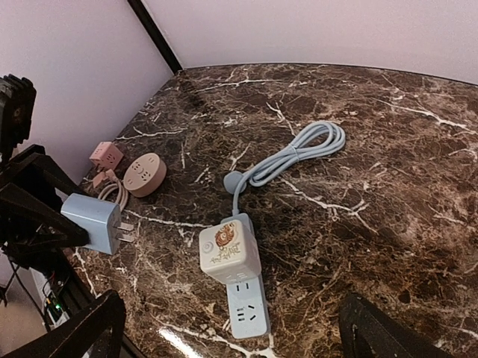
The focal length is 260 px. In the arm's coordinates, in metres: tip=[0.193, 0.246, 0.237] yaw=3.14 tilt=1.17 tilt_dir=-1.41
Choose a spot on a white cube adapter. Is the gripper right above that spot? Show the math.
White cube adapter: pixel (229, 250)
Going straight down, the gripper lands at: (303, 337)
Error right in the image ≈ -0.058 m
Error up in the image ≈ 0.094 m
Image right, in the arm's axes = (cos(yaw), sin(yaw)) = (cos(3.14), sin(3.14)) = (-1.000, 0.002)
Image up, in the arm's axes = (-sin(yaw), cos(yaw)) = (-0.002, -1.000)
Move = error right × image right + error up × image up = -0.058 × (-1.000, 0.002) + 0.094 × (-0.002, -1.000) = (0.058, -0.094) m
Goal = tip + move = (0.193, 0.246) + (0.058, -0.094) = (0.251, 0.152) m
Distance to move = √(0.058² + (-0.094)²) = 0.110 m
Lined up (within 0.02 m)? 0.110 ≥ 0.02, so no
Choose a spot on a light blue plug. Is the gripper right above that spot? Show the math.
Light blue plug: pixel (91, 221)
Going straight down, the gripper lands at: (303, 337)
Error right in the image ≈ -0.109 m
Error up in the image ≈ 0.062 m
Image right, in the arm's axes = (cos(yaw), sin(yaw)) = (cos(3.14), sin(3.14)) = (-1.000, 0.002)
Image up, in the arm's axes = (-sin(yaw), cos(yaw)) = (-0.002, -1.000)
Move = error right × image right + error up × image up = -0.109 × (-1.000, 0.002) + 0.062 × (-0.002, -1.000) = (0.109, -0.062) m
Goal = tip + move = (0.193, 0.246) + (0.109, -0.062) = (0.302, 0.184) m
Distance to move = √(0.109² + (-0.062)²) = 0.125 m
Lined up (within 0.02 m)? 0.125 ≥ 0.02, so no
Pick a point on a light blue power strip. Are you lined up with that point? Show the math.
Light blue power strip: pixel (245, 309)
Going straight down, the gripper lands at: (303, 337)
Error right in the image ≈ -0.063 m
Error up in the image ≈ 0.040 m
Image right, in the arm's axes = (cos(yaw), sin(yaw)) = (cos(3.14), sin(3.14)) = (-1.000, 0.002)
Image up, in the arm's axes = (-sin(yaw), cos(yaw)) = (-0.002, -1.000)
Move = error right × image right + error up × image up = -0.063 × (-1.000, 0.002) + 0.040 × (-0.002, -1.000) = (0.063, -0.040) m
Goal = tip + move = (0.193, 0.246) + (0.063, -0.040) = (0.256, 0.206) m
Distance to move = √(0.063² + (-0.040)²) = 0.075 m
Lined up (within 0.02 m)? 0.075 ≥ 0.02, so no
